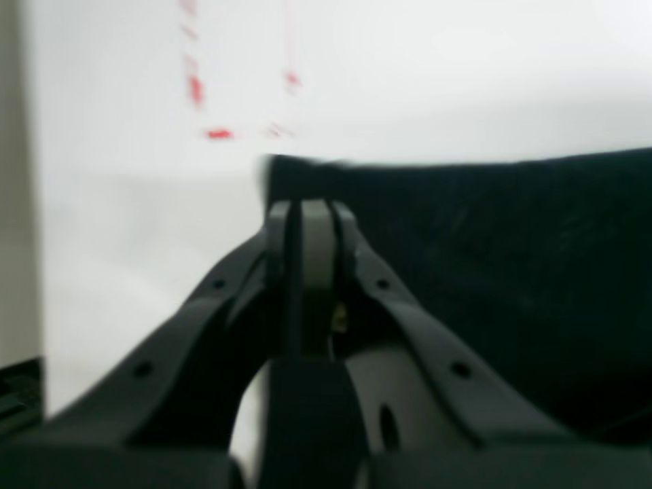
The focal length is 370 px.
Judging by eye, the spot at pixel (x=299, y=411) is 245 mm from the camera.
Straight-line distance, the spot at pixel (x=467, y=47) to the spot at pixel (x=136, y=263): 292 mm.
The camera is separated from the spot at pixel (x=568, y=193) by 216 mm.
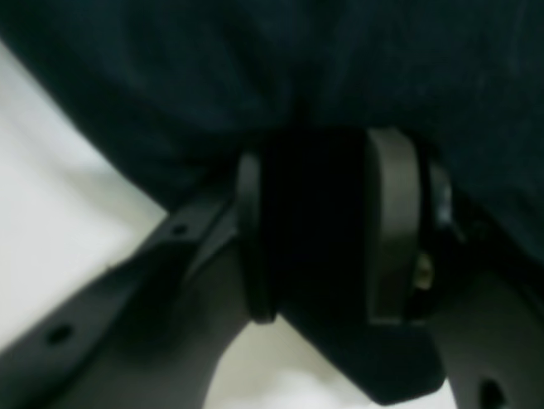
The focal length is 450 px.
Judging by eye, the spot at pixel (x=209, y=41) is 103 mm from the camera.
Straight-line distance, the spot at pixel (x=515, y=60) to the spot at pixel (x=252, y=135): 70 mm.
The camera is separated from the spot at pixel (x=318, y=39) by 103 mm.
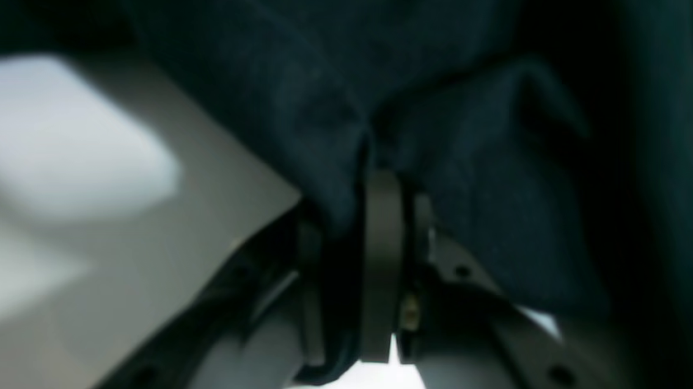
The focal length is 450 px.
Judging by eye, the spot at pixel (x=494, y=55) is 150 mm from the camera.
Straight-line distance, the spot at pixel (x=634, y=17) to the spot at pixel (x=377, y=291): 122 mm.
The camera is separated from the spot at pixel (x=595, y=316) by 150 mm.
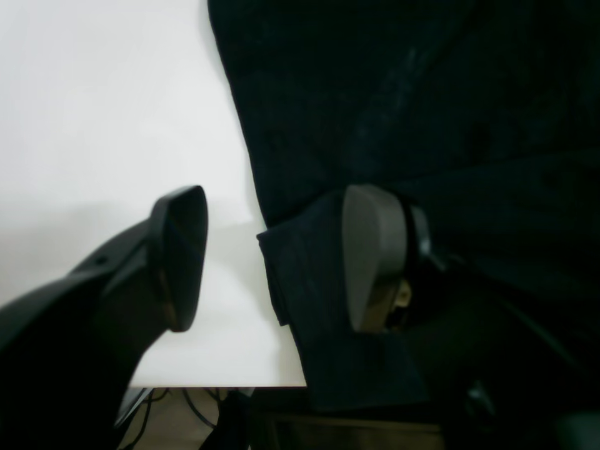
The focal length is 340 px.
Judging by eye, the spot at pixel (x=321, y=404) is 200 mm from the camera.
Straight-line distance, the spot at pixel (x=52, y=25) to the spot at pixel (x=417, y=105): 227 mm.
The camera is separated from the spot at pixel (x=562, y=178) by 155 mm.
